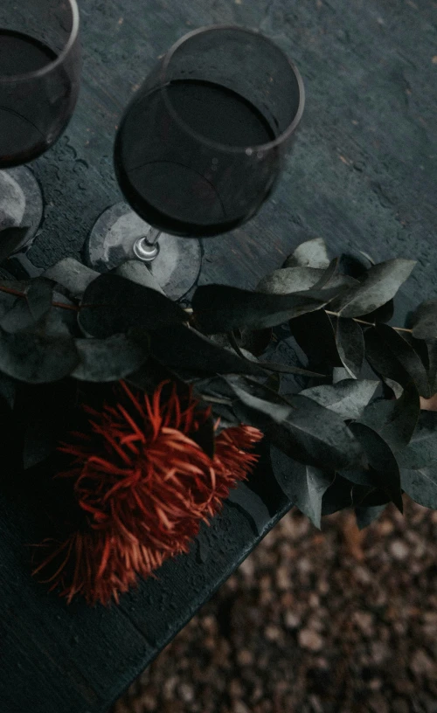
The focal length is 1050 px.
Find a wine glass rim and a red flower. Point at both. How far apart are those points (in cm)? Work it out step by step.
Wine glass rim: at (229, 146), depth: about 55.0 cm
Red flower: at (142, 490), depth: about 54.2 cm
Gap in the image plane: about 18.5 cm
Depth gap = 55.0 - 54.2 = 0.8 cm
Total distance = sqrt(gap in the image plane^2 + depth gap^2) = sqrt(18.5^2 + 0.8^2) = 18.5 cm
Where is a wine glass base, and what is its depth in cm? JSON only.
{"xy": [123, 241], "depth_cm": 71.6}
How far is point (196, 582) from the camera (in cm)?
67.3
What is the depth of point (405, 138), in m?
0.803
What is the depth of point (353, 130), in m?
0.794
